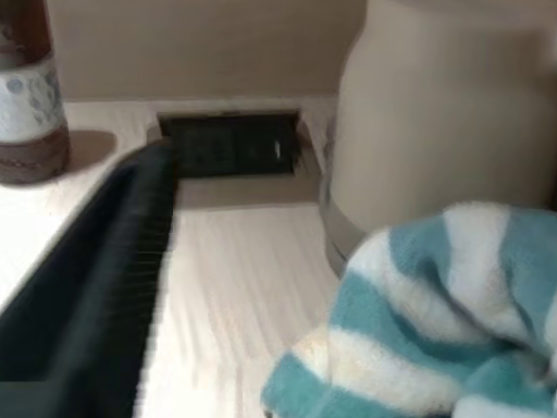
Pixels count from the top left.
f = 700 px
dist the spot at pixel <300, 226> to the cloth at <510, 376> = 22 centimetres.
the spot at pixel <300, 226> camera distance = 50 centimetres.
depth of the cloth at <510, 376> = 30 centimetres.
range to the spot at pixel <186, 287> = 45 centimetres.
